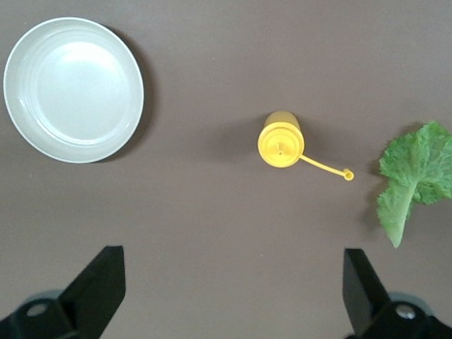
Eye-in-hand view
Question: In this camera frame, is the yellow squeeze bottle above or below where the gripper is pointing, i.e. should it move up or down?
Answer: up

Question: 50 cm forward along the gripper axis — would that still leave it short of the green lettuce leaf? Reply YES or NO.
Answer: NO

Question: Tell me the sideways distance I'd have to cover to line up with the yellow squeeze bottle. Answer in cm. No need to be exact.
Answer: right: 3 cm

Question: left or right of the gripper, the green lettuce leaf?
Answer: right

